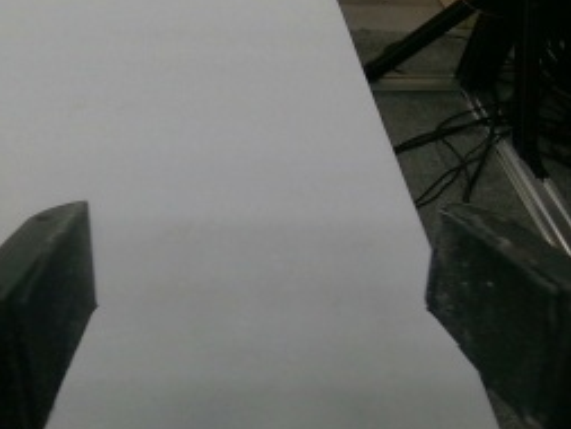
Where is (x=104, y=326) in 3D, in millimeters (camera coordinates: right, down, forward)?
(-49, 31, 130)

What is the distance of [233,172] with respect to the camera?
17.2 centimetres

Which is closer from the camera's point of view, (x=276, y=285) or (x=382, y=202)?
(x=276, y=285)

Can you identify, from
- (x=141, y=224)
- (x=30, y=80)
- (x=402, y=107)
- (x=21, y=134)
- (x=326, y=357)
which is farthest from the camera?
(x=402, y=107)

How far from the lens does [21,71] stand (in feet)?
0.66

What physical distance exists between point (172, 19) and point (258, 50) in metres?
0.05

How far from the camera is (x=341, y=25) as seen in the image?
9.64 inches

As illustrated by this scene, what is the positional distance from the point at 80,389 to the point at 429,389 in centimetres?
8.8

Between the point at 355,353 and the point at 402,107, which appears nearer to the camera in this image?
the point at 355,353

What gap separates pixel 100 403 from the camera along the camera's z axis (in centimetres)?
11.7

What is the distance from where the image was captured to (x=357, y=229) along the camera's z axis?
162 millimetres

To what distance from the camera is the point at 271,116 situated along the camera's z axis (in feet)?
0.64

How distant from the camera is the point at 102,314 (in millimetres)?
132

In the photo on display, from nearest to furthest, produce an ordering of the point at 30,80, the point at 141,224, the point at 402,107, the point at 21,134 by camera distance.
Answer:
the point at 141,224 → the point at 21,134 → the point at 30,80 → the point at 402,107

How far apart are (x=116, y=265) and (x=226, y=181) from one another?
4.8cm

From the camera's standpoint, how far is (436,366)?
0.13 m

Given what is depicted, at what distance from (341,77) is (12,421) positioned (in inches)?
7.31

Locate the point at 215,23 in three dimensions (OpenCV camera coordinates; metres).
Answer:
(-0.035, -0.094, 0.239)

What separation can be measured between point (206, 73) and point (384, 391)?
0.481 ft

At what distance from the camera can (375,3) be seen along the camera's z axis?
1.37 m

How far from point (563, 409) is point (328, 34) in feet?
0.66

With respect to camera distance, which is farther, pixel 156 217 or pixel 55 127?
pixel 55 127

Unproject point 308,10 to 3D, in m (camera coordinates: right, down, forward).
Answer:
(0.011, -0.105, 0.254)
